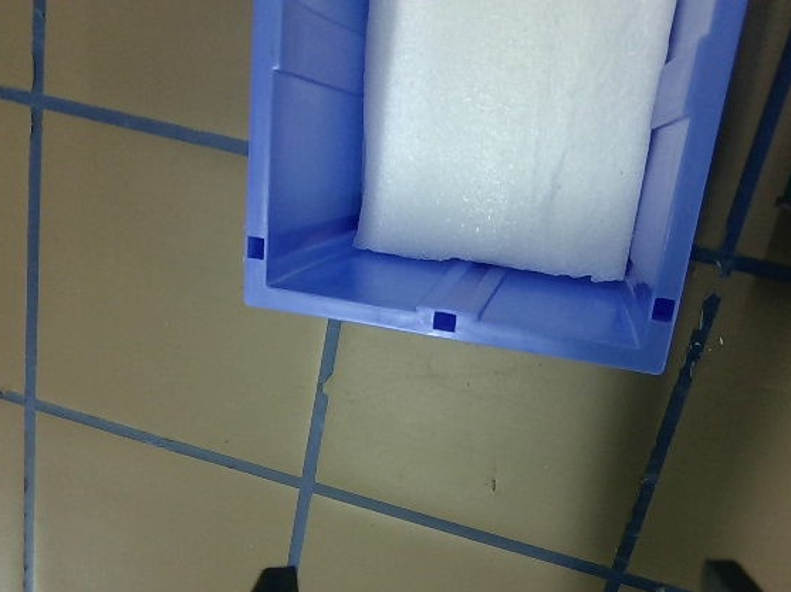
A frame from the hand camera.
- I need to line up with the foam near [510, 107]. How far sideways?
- My estimate is 2.6 centimetres to the right.
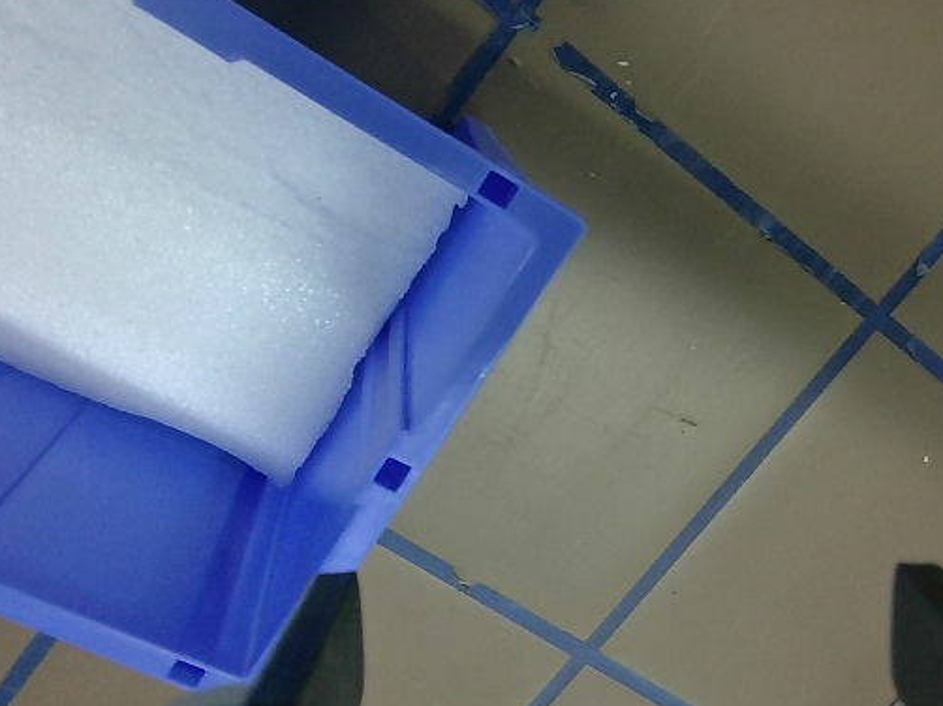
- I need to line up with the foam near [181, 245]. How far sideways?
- My estimate is 16.2 centimetres to the left.
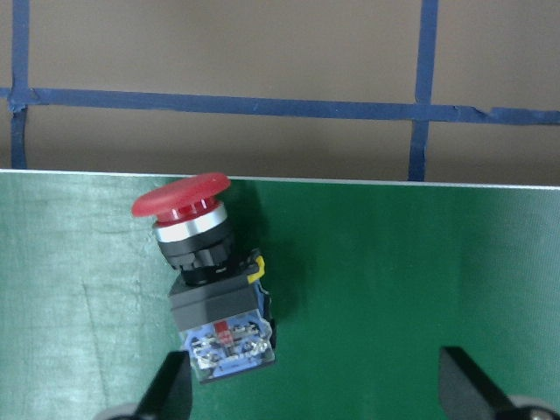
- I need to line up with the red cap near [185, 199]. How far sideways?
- My estimate is 4.9 centimetres to the left.
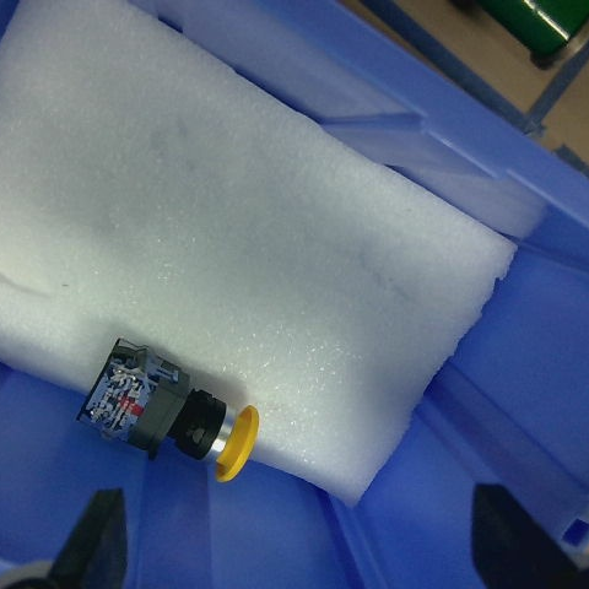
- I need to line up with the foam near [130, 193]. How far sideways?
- My estimate is 6.7 centimetres to the left.
